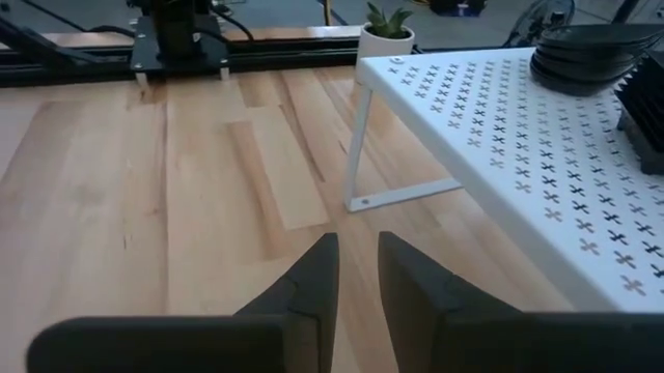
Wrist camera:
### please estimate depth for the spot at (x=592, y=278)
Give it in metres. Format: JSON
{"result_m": 0.110}

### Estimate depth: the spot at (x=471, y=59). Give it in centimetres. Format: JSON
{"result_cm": 24.2}

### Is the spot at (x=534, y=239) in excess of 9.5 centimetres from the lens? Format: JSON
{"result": true}

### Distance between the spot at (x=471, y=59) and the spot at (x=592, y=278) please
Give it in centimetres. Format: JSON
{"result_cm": 18.1}

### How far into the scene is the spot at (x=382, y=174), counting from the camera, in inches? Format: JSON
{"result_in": 14.0}

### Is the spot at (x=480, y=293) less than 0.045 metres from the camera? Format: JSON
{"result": false}

